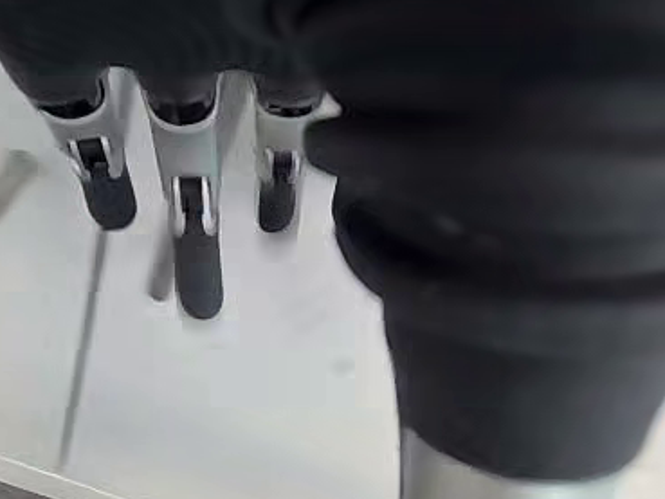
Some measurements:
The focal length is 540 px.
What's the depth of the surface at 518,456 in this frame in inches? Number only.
2.8
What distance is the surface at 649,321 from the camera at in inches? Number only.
2.3
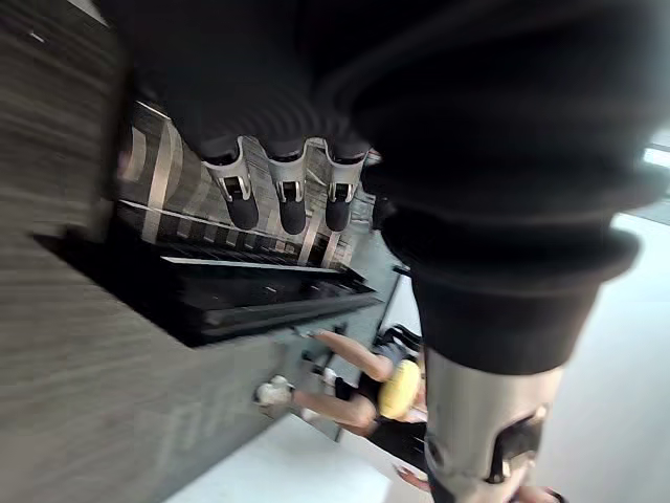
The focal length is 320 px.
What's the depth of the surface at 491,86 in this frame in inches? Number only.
1.8
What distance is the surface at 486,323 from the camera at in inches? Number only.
4.6
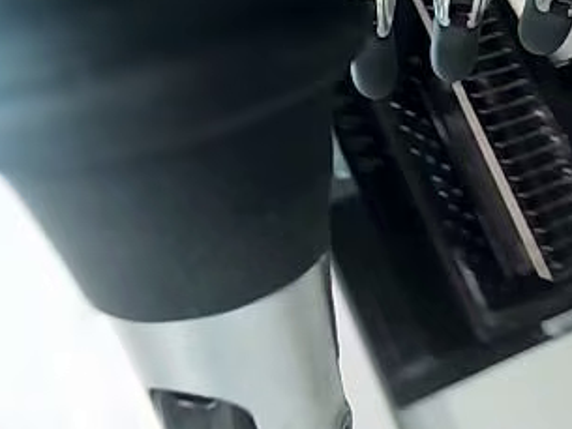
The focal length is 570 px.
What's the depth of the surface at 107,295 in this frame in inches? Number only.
2.6
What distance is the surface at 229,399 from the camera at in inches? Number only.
2.7
